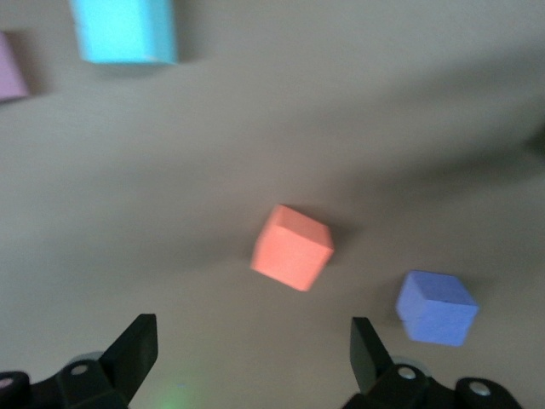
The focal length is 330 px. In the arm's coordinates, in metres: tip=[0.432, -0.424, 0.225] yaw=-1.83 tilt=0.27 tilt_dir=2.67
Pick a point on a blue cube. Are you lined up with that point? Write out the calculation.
Blue cube: pixel (436, 307)
Where the gripper would land: (277, 192)
Gap right in the image ~ 0.177 m
Gap up in the image ~ -0.115 m
Image right, in the arm's axes = (cos(yaw), sin(yaw)) = (cos(-1.83), sin(-1.83)) = (-0.256, -0.967)
Image up, in the arm's axes = (-sin(yaw), cos(yaw)) = (0.967, -0.256)
Move = gap right * image right + gap up * image up = 0.177 * (-0.256, -0.967) + (-0.115) * (0.967, -0.256) = (-0.157, -0.142) m
Target = tip + move = (0.432, -0.424) + (-0.157, -0.142) = (0.275, -0.566) m
Length of the move = sqrt((-0.157)**2 + (-0.142)**2) = 0.212 m
Lined up (within 0.02 m)? 0.212 >= 0.02, so no
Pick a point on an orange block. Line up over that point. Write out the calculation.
Orange block: pixel (294, 246)
Where the gripper would land: (277, 192)
Gap right in the image ~ 0.020 m
Gap up in the image ~ -0.042 m
Image right, in the arm's axes = (cos(yaw), sin(yaw)) = (cos(-1.83), sin(-1.83)) = (-0.256, -0.967)
Image up, in the arm's axes = (-sin(yaw), cos(yaw)) = (0.967, -0.256)
Move = gap right * image right + gap up * image up = 0.020 * (-0.256, -0.967) + (-0.042) * (0.967, -0.256) = (-0.046, -0.009) m
Target = tip + move = (0.432, -0.424) + (-0.046, -0.009) = (0.386, -0.433) m
Length of the move = sqrt((-0.046)**2 + (-0.009)**2) = 0.047 m
Lined up before moving (within 0.02 m)? 0.047 >= 0.02, so no
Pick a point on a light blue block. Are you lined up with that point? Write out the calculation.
Light blue block: pixel (120, 31)
Where the gripper would land: (277, 192)
Gap right in the image ~ -0.128 m
Gap up in the image ~ 0.163 m
Image right, in the arm's axes = (cos(yaw), sin(yaw)) = (cos(-1.83), sin(-1.83)) = (-0.256, -0.967)
Image up, in the arm's axes = (-sin(yaw), cos(yaw)) = (0.967, -0.256)
Move = gap right * image right + gap up * image up = -0.128 * (-0.256, -0.967) + 0.163 * (0.967, -0.256) = (0.190, 0.082) m
Target = tip + move = (0.432, -0.424) + (0.190, 0.082) = (0.622, -0.342) m
Length of the move = sqrt(0.190**2 + 0.082**2) = 0.207 m
Lined up (within 0.02 m)? 0.207 >= 0.02, so no
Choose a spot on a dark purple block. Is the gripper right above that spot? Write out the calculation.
Dark purple block: pixel (18, 91)
Where the gripper would land: (277, 192)
Gap right in the image ~ -0.266 m
Gap up in the image ~ 0.117 m
Image right, in the arm's axes = (cos(yaw), sin(yaw)) = (cos(-1.83), sin(-1.83)) = (-0.256, -0.967)
Image up, in the arm's axes = (-sin(yaw), cos(yaw)) = (0.967, -0.256)
Move = gap right * image right + gap up * image up = -0.266 * (-0.256, -0.967) + 0.117 * (0.967, -0.256) = (0.181, 0.227) m
Target = tip + move = (0.432, -0.424) + (0.181, 0.227) = (0.613, -0.197) m
Length of the move = sqrt(0.181**2 + 0.227**2) = 0.290 m
Lined up (within 0.02 m)? 0.290 >= 0.02, so no
